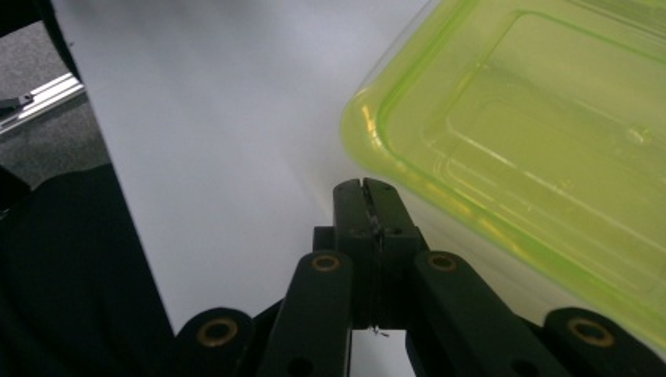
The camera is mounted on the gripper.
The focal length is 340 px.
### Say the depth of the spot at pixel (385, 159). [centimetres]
Around 15.5 centimetres

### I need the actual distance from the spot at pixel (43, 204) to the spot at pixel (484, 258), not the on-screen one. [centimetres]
Around 29.7 centimetres

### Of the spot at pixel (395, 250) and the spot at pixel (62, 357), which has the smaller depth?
The spot at pixel (395, 250)

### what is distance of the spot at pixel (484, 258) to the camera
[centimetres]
Around 13.0 centimetres

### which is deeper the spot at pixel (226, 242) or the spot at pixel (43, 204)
The spot at pixel (43, 204)

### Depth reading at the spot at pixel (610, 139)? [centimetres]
Around 15.3 centimetres

